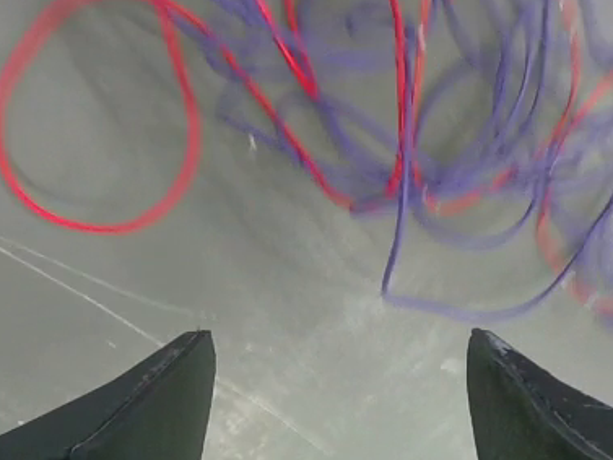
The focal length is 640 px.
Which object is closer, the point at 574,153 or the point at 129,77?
the point at 129,77

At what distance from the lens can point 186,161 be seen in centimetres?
21.3

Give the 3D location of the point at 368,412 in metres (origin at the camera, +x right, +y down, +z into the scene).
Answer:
(0.024, 0.071, 0.243)

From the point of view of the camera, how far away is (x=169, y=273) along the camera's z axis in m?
0.214

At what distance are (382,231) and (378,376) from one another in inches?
2.21

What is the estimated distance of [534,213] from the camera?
0.852ft

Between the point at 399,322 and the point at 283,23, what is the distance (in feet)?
0.383

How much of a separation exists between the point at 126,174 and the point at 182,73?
3.7 centimetres

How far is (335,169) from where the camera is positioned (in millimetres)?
230

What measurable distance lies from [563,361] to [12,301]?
0.220m

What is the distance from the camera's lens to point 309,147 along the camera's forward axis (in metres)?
0.226

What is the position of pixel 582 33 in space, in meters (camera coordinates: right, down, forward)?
(0.113, -0.081, 0.259)

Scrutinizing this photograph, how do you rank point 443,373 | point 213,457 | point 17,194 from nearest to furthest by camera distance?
1. point 17,194
2. point 213,457
3. point 443,373

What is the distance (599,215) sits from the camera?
10.66 inches

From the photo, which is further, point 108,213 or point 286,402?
point 286,402

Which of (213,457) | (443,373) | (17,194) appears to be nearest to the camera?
(17,194)

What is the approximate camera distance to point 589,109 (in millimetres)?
264

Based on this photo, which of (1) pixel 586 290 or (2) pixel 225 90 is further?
(1) pixel 586 290

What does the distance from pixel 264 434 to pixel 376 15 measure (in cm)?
15.7

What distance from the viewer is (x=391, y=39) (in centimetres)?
23.3

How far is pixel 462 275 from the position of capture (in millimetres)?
251

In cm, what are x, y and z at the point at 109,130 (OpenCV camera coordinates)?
(-6.2, -3.1, 20.4)

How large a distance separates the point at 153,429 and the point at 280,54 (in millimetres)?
150
